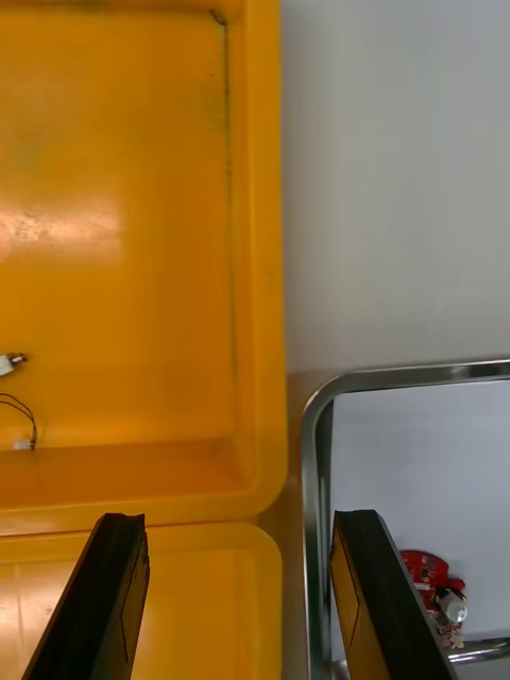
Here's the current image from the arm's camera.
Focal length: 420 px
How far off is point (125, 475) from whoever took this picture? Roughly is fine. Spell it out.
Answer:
twenty-four centimetres
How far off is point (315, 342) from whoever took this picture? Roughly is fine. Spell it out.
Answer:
twenty-eight centimetres
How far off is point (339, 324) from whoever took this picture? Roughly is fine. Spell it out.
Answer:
twenty-eight centimetres
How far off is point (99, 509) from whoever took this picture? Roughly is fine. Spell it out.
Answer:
twenty-one centimetres
